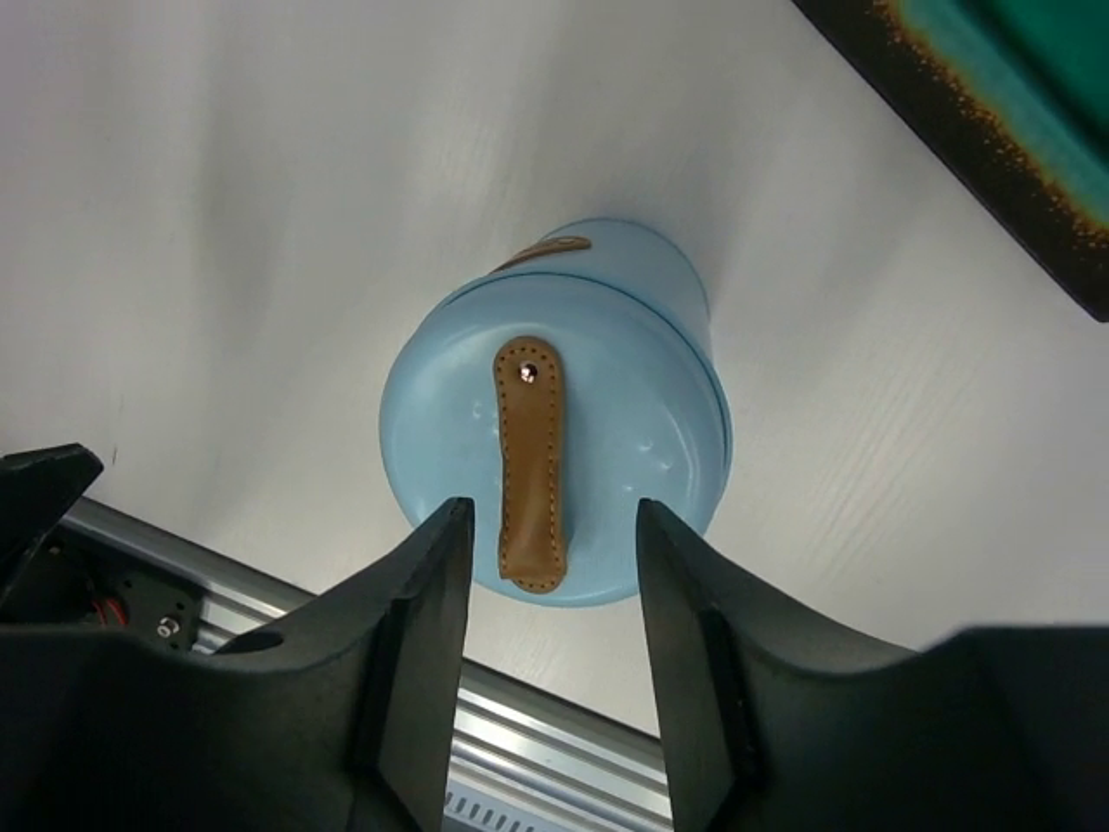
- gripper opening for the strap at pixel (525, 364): 1.7cm.
